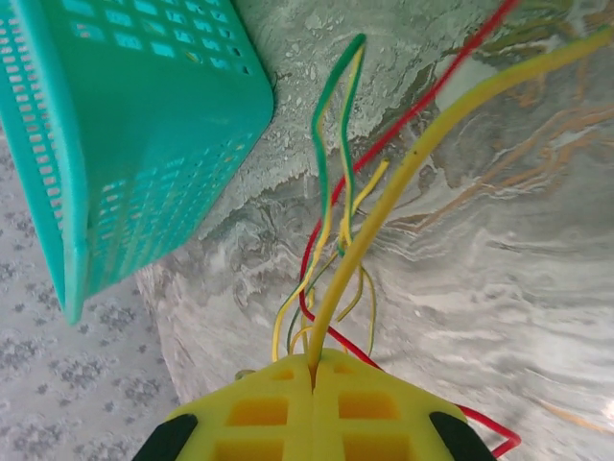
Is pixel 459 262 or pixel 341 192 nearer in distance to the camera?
pixel 459 262

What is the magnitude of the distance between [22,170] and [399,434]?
37.0cm

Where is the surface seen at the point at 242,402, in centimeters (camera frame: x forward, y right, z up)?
(7.1, -1.3, -3.3)

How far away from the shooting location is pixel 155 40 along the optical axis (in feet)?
0.451

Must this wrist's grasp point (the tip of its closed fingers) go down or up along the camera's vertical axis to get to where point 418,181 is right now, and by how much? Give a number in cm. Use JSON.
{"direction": "up", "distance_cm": 5.4}

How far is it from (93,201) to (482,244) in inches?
5.34

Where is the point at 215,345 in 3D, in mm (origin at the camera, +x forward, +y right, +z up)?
(350, -87, -107)

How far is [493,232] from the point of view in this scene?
0.123 m

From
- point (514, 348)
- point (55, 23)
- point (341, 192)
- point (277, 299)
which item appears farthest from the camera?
point (277, 299)

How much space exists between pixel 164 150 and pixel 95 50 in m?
0.040

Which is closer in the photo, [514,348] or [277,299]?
[514,348]

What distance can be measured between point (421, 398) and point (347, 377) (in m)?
0.016

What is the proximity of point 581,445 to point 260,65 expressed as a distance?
20.0 centimetres

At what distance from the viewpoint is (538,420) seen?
0.126 meters

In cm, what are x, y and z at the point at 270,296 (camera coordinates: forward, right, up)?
(24.9, -2.5, -4.3)

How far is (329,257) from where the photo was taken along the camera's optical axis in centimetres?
19.1

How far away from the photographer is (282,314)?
23.5 cm

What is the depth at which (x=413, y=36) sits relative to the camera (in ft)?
0.422

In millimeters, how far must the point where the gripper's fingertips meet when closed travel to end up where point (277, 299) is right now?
150

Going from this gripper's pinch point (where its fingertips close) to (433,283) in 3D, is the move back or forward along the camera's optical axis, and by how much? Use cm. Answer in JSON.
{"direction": "forward", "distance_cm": 5.3}

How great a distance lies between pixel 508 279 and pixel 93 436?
0.582m

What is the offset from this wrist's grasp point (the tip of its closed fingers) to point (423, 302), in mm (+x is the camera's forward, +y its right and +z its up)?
(59, 46, 6)

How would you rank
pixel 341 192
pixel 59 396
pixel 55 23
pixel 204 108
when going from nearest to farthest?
1. pixel 55 23
2. pixel 204 108
3. pixel 341 192
4. pixel 59 396

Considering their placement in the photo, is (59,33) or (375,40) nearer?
(59,33)

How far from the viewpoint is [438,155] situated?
132mm

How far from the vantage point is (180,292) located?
1.285 feet

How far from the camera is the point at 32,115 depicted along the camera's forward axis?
0.332 m
